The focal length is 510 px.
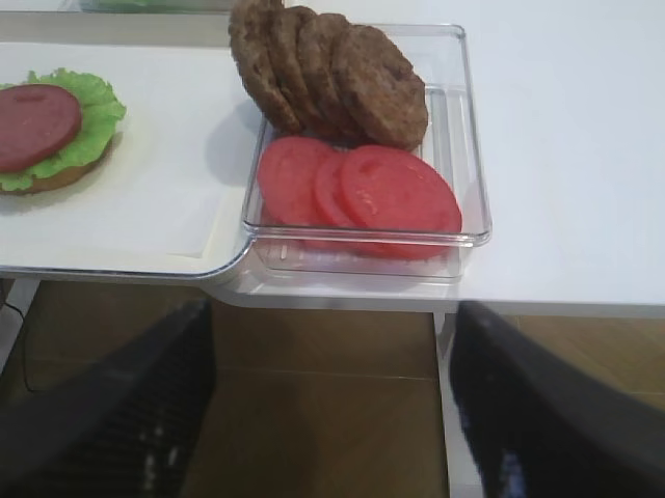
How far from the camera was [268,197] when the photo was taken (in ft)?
0.931

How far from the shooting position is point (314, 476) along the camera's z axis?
101.5 centimetres

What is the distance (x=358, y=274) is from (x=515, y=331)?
20.7 centimetres

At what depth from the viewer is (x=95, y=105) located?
0.366 m

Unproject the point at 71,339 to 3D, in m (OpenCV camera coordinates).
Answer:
(-0.608, 0.245, 1.178)

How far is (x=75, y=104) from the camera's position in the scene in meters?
0.354

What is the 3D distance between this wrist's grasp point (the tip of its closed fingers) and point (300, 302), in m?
0.185

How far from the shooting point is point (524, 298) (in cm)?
29.8

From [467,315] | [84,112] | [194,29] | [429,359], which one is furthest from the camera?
[429,359]

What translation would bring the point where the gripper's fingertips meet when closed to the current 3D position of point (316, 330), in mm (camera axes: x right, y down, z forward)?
(-44, 204, 1074)

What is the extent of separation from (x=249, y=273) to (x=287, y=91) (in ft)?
0.379

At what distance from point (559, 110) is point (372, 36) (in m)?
0.157

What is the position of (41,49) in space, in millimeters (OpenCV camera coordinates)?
(-253, -159, 440)

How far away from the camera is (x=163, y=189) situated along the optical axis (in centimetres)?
34.6

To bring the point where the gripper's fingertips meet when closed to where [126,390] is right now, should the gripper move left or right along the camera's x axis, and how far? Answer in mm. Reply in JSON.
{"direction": "left", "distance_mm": 31}

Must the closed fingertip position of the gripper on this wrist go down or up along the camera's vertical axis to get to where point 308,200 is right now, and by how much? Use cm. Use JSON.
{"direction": "up", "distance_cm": 4.4}

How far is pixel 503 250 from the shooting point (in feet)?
1.040

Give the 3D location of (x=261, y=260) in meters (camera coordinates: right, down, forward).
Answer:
(-0.044, 0.016, 0.303)

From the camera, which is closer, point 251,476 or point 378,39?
point 378,39

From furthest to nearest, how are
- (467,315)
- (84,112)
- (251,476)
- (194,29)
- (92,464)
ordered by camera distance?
(251,476)
(194,29)
(84,112)
(467,315)
(92,464)

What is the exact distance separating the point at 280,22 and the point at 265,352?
3.114ft

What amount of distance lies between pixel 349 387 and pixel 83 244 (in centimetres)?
88.3

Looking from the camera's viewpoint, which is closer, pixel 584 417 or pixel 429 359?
pixel 584 417

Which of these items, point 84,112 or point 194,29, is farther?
point 194,29

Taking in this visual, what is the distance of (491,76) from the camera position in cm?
41.5

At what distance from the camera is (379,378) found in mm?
1123
